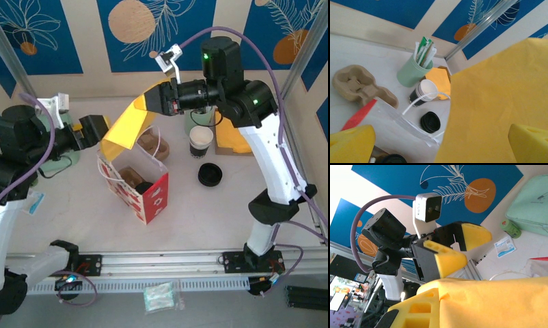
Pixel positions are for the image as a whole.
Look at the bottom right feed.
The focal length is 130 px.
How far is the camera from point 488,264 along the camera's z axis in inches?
28.18

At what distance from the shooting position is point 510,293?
0.061 meters

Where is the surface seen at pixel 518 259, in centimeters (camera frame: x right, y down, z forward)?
(35.8, 5.9, 59.5)

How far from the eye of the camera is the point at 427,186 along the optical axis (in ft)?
1.885

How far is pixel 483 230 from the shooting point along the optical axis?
24.3 centimetres

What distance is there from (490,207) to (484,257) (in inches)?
11.03

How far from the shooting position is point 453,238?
0.931 ft

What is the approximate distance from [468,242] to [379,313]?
3.867 m

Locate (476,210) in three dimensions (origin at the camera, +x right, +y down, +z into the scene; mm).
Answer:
(188, -183, 669)

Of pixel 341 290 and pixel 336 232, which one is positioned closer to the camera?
pixel 336 232

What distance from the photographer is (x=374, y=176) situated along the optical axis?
53.0 centimetres

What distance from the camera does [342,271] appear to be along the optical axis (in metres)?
0.791

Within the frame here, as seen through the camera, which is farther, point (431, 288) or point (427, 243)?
point (427, 243)

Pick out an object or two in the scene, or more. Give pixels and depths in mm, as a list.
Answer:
- sheet (493, 300): 61 mm

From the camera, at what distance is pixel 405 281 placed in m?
0.534

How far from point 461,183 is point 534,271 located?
0.459 m

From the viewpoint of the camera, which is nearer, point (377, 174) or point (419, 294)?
point (419, 294)

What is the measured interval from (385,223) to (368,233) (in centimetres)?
4.4
